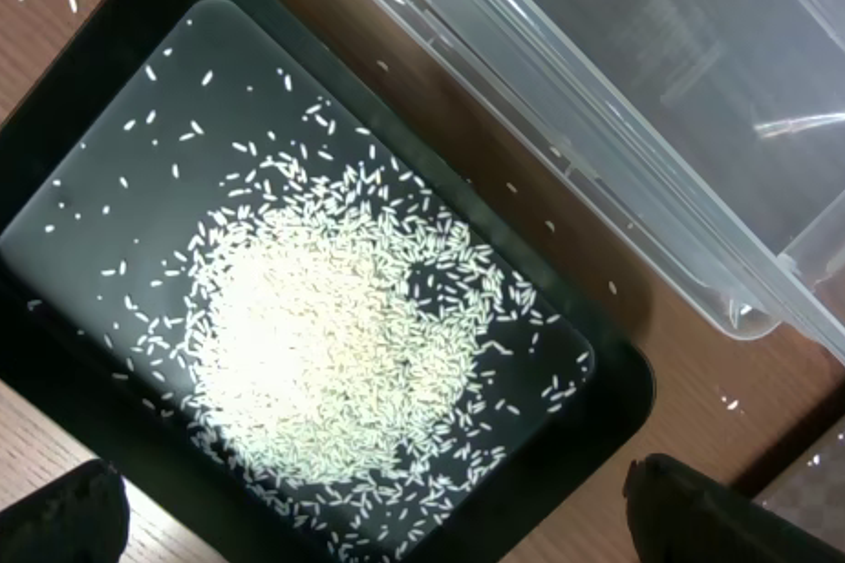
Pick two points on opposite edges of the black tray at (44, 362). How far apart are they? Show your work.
Actual span ≈ 27.9 cm
Edge pixels: (31, 94), (511, 547)
Span in the image = √((511 − 31)² + (547 − 94)²) = 660 px
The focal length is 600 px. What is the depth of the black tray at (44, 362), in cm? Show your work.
Depth = focal length × actual span ÷ span in the image = 600 × 27.9 ÷ 660 = 25.4 cm
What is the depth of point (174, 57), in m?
0.255
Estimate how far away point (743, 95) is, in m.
0.261
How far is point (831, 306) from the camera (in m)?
0.280
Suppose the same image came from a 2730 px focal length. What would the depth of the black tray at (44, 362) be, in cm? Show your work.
Depth = focal length × actual span ÷ span in the image = 2730 × 27.9 ÷ 660 = 115.4 cm
